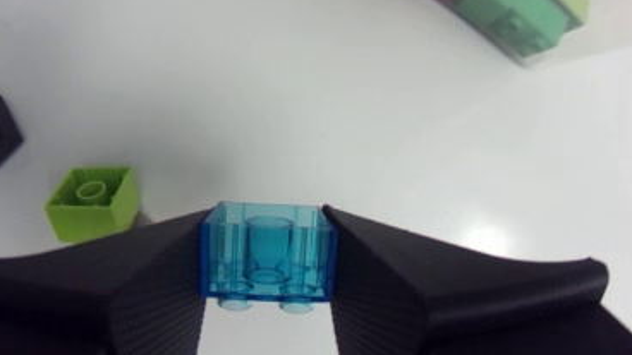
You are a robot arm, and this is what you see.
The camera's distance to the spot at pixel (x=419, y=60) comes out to 182 mm.
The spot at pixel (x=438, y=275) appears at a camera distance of 54 mm.
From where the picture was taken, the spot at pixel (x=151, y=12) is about 168 mm away.
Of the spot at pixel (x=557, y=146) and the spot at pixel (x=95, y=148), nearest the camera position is the spot at pixel (x=95, y=148).
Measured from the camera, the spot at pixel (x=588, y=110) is 193 mm away.
